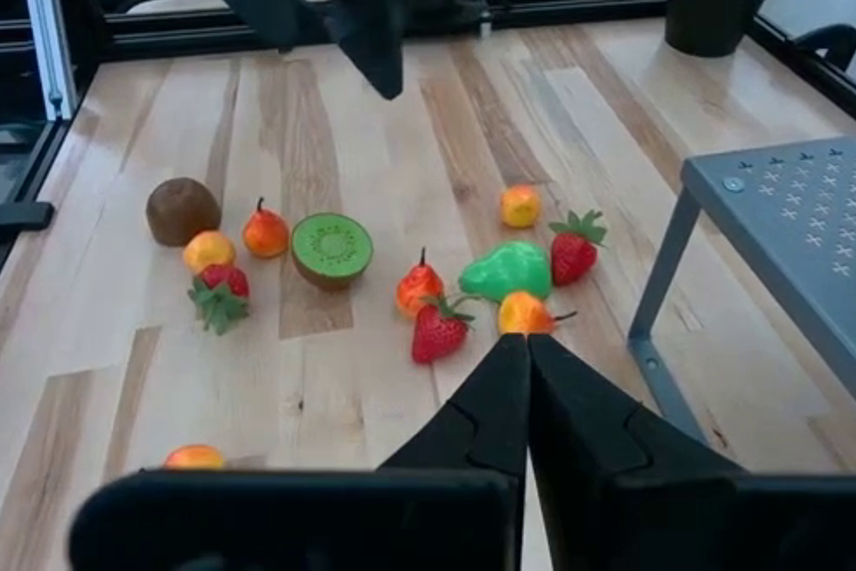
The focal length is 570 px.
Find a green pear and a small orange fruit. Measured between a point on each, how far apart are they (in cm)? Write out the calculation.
Green pear: pixel (514, 268), depth ≈ 36.9 cm
Small orange fruit: pixel (207, 249), depth ≈ 36.5 cm
Gap across the image ≈ 20.0 cm
Depth gap = 36.9 - 36.5 = 0.4 cm
Straight-line distance = sqrt(gap across the image^2 + depth gap^2) = sqrt(20.0^2 + 0.4^2) = 20.0 cm
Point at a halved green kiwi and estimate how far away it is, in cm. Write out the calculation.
Pixel: (331, 242)
Edges: (291, 250), (371, 250)
Size in pixels = 371 - 291 = 80 px
True size ≈ 5.0 cm
Distance = focal length * true size / size in pixels = 570 * 5.0 / 80 = 35.6 cm
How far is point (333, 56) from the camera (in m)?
0.61
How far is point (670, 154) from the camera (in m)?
0.50
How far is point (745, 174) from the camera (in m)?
0.25
